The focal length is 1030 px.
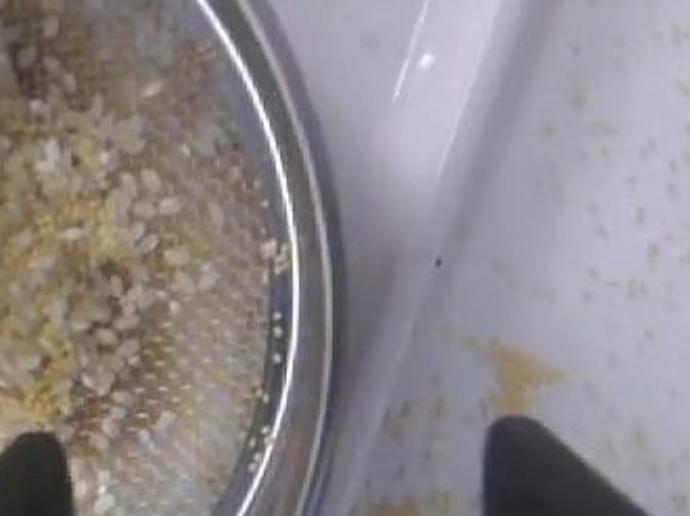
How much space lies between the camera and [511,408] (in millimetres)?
228

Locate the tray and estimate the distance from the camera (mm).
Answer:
(471, 74), 221 mm

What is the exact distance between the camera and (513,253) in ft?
0.747

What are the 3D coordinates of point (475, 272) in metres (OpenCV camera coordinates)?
(0.028, 0.003, 0.228)

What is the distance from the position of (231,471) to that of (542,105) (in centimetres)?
10.3

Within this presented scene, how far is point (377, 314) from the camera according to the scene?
0.222 metres

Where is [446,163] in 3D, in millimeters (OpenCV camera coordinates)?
(22, -20, 224)

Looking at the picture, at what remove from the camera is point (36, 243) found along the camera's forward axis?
0.674ft

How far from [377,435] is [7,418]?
0.079 metres

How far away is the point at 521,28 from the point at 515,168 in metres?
0.030

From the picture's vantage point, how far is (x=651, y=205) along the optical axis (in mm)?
228

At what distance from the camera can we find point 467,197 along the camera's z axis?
22.7cm

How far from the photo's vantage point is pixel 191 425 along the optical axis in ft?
0.692

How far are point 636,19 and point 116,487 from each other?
148mm

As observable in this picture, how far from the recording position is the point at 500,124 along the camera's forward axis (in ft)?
0.747
